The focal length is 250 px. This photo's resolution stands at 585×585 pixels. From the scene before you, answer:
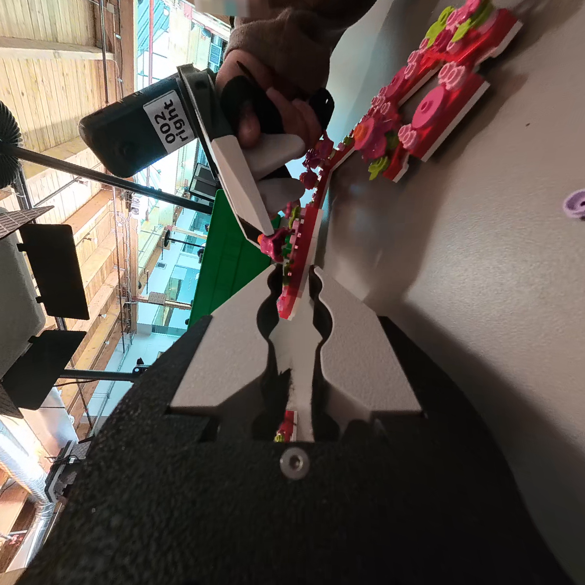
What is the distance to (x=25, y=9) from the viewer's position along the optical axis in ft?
9.31

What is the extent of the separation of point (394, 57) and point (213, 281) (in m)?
0.31

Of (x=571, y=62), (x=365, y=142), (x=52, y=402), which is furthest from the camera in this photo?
(x=52, y=402)

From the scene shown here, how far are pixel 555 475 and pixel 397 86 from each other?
0.17 meters

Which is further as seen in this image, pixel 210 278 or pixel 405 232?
pixel 210 278

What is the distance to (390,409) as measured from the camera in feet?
0.21

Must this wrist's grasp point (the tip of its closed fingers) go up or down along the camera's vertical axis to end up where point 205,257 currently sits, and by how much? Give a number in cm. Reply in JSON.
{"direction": "up", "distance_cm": 3.5}

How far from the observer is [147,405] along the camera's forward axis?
0.06 m

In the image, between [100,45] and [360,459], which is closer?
[360,459]

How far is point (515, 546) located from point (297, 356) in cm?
18.9

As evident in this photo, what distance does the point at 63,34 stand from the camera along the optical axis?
3450 millimetres

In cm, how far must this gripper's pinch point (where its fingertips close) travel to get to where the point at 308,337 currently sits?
8.3

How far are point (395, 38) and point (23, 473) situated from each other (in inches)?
222.06

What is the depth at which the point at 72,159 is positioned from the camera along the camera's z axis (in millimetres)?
3847

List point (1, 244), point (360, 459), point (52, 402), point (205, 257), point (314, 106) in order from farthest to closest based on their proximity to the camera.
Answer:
point (52, 402)
point (1, 244)
point (205, 257)
point (314, 106)
point (360, 459)

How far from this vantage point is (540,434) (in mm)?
67

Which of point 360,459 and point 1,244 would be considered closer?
point 360,459

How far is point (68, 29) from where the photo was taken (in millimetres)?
3519

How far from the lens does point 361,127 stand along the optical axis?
0.437ft

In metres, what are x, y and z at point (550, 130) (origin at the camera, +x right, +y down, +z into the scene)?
(0.083, -0.052, 0.079)

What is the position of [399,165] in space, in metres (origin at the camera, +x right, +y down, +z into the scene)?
(0.055, -0.066, 0.127)

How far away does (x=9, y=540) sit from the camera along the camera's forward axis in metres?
3.97

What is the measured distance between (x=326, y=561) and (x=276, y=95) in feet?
0.75

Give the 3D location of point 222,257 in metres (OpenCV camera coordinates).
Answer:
(-0.104, -0.052, 0.367)

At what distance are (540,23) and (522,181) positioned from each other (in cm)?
6.1

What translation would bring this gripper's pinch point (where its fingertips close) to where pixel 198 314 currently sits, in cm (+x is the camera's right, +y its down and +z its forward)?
(-14.0, 4.8, 21.4)

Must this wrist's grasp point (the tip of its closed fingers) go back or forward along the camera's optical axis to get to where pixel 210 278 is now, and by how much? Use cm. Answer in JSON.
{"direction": "forward", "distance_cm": 21.3}
